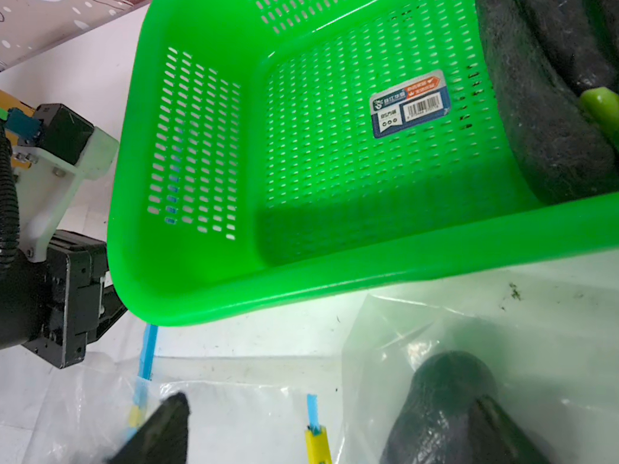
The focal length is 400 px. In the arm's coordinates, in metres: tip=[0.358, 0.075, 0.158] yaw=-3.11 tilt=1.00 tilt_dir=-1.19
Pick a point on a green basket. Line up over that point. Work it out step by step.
Green basket: at (316, 3)
Where the gripper would land: (441, 406)
Gap right in the picture ≈ -0.070 m
Gap up in the picture ≈ 0.271 m
Picture right, in the arm's axes = (cos(yaw), sin(yaw)) = (cos(-3.11), sin(-3.11)) = (-1.000, -0.032)
Picture up, in the arm's axes = (-sin(yaw), cos(yaw)) = (0.032, -1.000)
Move = gap right × picture right + gap up × picture up = -0.070 × (-1.000, -0.032) + 0.271 × (0.032, -1.000) = (0.079, -0.269) m
Goal = tip + move = (0.358, 0.075) + (0.079, -0.269) = (0.437, -0.194) m
Length of the move = √(0.079² + (-0.269)²) = 0.280 m
Lined up before moving (within 0.02 m)? 0.280 ≥ 0.02, so no
